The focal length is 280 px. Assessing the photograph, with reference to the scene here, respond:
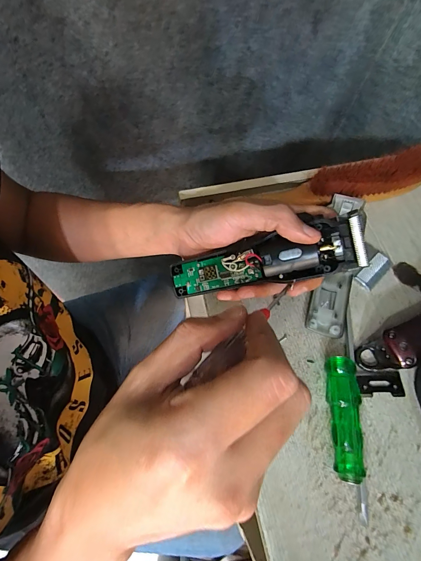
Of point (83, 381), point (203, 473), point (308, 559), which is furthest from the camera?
point (83, 381)

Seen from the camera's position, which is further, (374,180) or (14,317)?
(374,180)

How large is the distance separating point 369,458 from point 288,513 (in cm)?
8.0

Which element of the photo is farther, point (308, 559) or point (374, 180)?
point (374, 180)

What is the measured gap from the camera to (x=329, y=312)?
286mm

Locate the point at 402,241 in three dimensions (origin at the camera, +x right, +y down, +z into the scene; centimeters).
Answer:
(21.1, -4.2, 33.4)

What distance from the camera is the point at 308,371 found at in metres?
0.265

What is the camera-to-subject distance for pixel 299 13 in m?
0.417

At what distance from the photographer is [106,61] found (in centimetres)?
38.9

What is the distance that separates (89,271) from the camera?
85.2cm

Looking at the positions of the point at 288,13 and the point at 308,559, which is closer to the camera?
the point at 308,559

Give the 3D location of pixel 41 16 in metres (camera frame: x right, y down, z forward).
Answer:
(-0.200, -0.308, 0.330)

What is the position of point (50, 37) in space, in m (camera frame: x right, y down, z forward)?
(-0.201, -0.301, 0.350)

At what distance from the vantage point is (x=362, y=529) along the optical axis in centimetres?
21.6

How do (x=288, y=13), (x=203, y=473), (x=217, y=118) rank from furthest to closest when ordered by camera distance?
(x=217, y=118) → (x=288, y=13) → (x=203, y=473)

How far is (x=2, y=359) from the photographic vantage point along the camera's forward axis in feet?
0.780

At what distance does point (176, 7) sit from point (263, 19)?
0.406 feet

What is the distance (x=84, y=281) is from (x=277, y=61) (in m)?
0.742

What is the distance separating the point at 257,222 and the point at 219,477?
17.2cm

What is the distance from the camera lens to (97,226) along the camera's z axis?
1.073ft

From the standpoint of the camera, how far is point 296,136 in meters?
0.615

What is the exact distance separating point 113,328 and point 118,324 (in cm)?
1.2

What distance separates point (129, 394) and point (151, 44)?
0.449 meters
